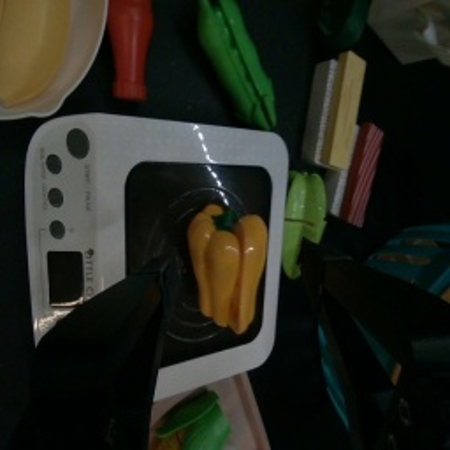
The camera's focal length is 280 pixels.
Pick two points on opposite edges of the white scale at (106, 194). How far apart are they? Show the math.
True span ≈ 18.0 cm
Edges: (28, 248), (278, 269)
Apparent span = √((278 − 28)² + (269 − 248)²) = 251 px
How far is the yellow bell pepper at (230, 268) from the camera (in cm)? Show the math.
True span ≈ 4.5 cm
Edges: (194, 268), (262, 268)
Apparent span = 262 − 194 = 68 px
Depth = focal length × true span / apparent span = 280 × 4.5 / 68 = 18.5 cm
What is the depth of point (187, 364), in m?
0.21
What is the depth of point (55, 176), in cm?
15.2
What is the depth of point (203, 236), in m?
0.18
